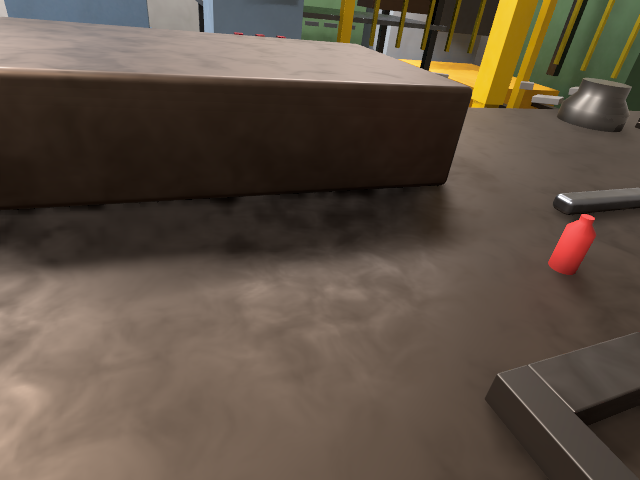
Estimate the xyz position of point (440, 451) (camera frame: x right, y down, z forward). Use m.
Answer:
(0.093, 0.164, 0.311)

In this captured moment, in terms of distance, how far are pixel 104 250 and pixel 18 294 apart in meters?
0.099

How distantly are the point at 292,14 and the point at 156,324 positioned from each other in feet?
8.457

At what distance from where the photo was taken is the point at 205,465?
0.284m

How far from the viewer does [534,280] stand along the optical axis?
52.4cm

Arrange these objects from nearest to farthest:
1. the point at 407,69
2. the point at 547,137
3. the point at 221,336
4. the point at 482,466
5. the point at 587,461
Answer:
1. the point at 587,461
2. the point at 482,466
3. the point at 221,336
4. the point at 407,69
5. the point at 547,137

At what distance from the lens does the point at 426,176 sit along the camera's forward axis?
728 millimetres

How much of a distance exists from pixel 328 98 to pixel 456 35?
631.3 cm

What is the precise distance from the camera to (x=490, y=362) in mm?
395

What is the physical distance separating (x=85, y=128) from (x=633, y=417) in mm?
662

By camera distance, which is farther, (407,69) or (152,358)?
(407,69)

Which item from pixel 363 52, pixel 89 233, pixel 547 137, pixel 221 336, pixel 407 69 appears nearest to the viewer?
pixel 221 336

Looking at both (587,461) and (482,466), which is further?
(482,466)

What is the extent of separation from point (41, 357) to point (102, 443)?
0.360 feet

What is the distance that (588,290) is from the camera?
0.518 metres

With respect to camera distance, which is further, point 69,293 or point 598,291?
point 598,291

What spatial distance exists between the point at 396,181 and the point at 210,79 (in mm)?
351

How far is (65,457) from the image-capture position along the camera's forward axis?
10.96 inches

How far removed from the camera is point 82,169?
1.734 ft

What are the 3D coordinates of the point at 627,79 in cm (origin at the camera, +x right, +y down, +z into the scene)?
(302.8, -158.1, 395.9)

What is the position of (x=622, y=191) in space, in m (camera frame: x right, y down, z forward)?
(0.566, -0.091, 0.752)

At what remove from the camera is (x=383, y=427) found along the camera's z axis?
0.323 meters

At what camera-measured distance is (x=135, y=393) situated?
32.6 cm
